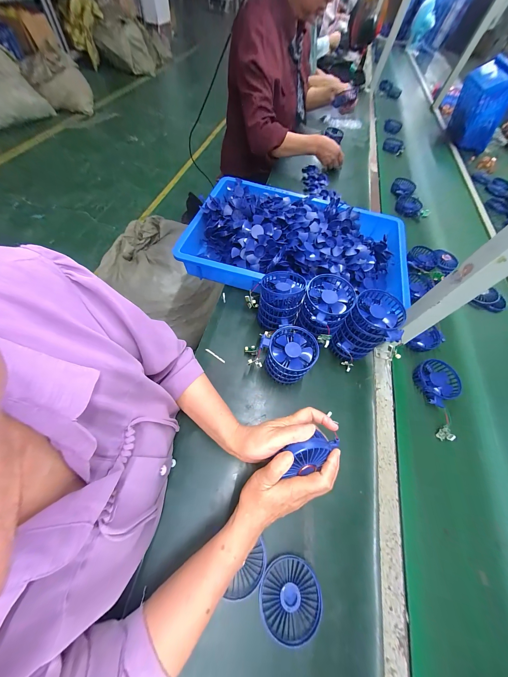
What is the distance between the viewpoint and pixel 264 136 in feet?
2.68

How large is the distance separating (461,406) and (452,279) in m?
0.31

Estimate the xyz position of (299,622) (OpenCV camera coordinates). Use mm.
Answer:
(63, 394, 302)

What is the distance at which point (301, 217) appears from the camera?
0.54 meters

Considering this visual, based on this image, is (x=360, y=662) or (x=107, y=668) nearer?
(x=107, y=668)

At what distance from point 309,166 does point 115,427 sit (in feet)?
3.48

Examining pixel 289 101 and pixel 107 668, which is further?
pixel 289 101

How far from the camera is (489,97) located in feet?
3.06

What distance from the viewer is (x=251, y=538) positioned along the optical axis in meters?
0.28

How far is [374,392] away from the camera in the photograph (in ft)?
1.51

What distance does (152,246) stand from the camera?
3.718ft

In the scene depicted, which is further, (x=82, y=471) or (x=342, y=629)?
(x=342, y=629)

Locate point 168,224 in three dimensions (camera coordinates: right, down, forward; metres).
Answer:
(-0.461, -0.615, 1.172)

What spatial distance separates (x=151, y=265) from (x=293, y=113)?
32.92 inches

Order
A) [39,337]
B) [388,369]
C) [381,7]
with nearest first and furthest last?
[39,337]
[388,369]
[381,7]

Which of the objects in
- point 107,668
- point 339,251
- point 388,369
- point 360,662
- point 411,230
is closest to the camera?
point 107,668

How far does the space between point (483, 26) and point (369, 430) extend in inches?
88.21

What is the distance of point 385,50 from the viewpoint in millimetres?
1382

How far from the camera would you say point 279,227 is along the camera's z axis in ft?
1.75

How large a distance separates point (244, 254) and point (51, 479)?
500mm

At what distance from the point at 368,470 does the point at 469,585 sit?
0.22 metres

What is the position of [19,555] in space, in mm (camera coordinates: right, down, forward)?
(-144, 133, 134)

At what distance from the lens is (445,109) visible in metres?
1.32
